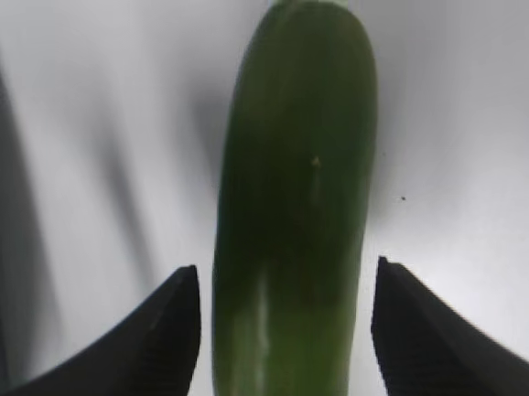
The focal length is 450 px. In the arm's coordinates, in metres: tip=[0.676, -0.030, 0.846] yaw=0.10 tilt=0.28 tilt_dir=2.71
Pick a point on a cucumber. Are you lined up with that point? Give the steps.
Cucumber: pixel (294, 230)
Where the gripper would land: (287, 296)
Offset right in the image ≈ 0.002 m
Offset up in the image ≈ 0.019 m
Image right, in the arm's axes = (cos(yaw), sin(yaw)) = (cos(0.10), sin(0.10)) = (0.995, 0.100)
Image up, in the arm's axes = (-sin(yaw), cos(yaw)) = (-0.100, 0.995)
Move = offset right × image right + offset up × image up = 0.002 × (0.995, 0.100) + 0.019 × (-0.100, 0.995) = (0.000, 0.019) m
Target = tip + move = (0.676, -0.030) + (0.000, 0.019) = (0.676, -0.011) m
Length of the move = √(0.000² + 0.019²) = 0.019 m
Lined up (within 0.02 m)? 0.019 < 0.02, so yes
